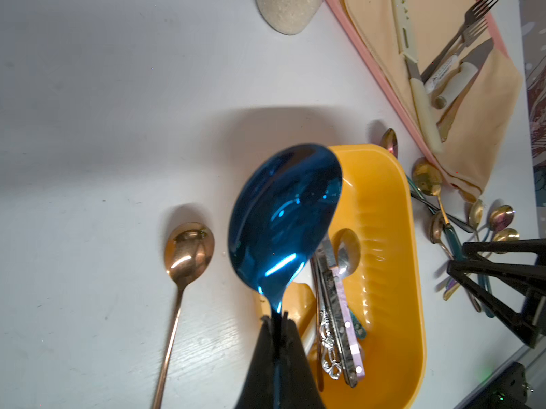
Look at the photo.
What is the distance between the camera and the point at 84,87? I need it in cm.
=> Estimated at 17.8 centimetres.
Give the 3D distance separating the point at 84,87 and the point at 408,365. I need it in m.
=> 0.380 metres
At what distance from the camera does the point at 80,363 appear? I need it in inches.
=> Estimated at 7.1 inches.
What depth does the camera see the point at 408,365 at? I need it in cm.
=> I'd say 23.9 centimetres.
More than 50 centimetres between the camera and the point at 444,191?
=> No.
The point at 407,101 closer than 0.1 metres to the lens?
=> No.
